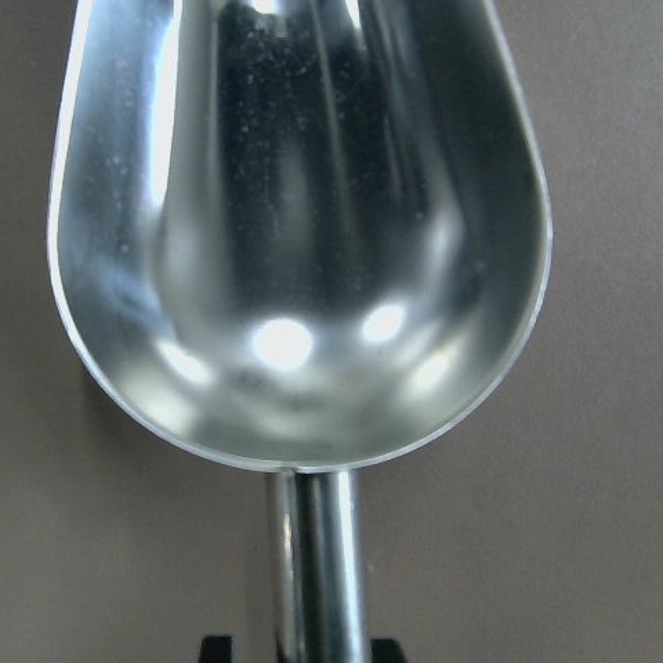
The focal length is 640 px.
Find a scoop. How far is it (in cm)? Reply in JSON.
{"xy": [301, 220], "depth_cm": 15.5}
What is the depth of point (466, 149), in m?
0.15
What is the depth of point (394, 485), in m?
0.17
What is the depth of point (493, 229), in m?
0.15
